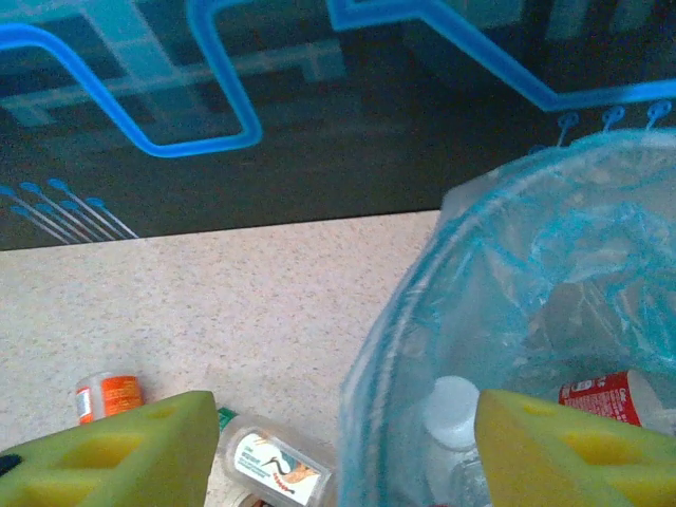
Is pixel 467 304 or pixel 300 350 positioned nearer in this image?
pixel 467 304

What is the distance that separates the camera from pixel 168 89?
0.35 meters

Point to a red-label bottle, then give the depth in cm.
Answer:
[613, 396], 26.1 cm

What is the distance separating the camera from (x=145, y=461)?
6.2 centimetres

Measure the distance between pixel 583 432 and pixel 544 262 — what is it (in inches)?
4.98

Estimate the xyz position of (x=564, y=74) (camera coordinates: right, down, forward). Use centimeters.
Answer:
(17.9, -14.6, 32.6)

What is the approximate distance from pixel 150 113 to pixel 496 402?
1.272 ft

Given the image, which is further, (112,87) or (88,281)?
(88,281)

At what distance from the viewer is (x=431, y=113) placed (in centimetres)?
36.5

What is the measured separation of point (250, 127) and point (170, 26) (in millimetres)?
106

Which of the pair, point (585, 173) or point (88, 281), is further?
point (88, 281)

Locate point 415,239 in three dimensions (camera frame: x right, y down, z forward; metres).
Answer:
(0.089, -0.022, 0.486)

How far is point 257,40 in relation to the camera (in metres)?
0.31

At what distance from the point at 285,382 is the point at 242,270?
15.1 cm

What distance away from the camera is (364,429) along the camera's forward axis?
14.1cm

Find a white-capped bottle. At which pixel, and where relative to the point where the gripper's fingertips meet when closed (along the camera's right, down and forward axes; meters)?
[454,407], offset (0.045, 0.025, 0.072)

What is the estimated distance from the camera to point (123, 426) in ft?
0.24

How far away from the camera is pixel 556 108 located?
0.36 metres

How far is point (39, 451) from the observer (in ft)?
0.21
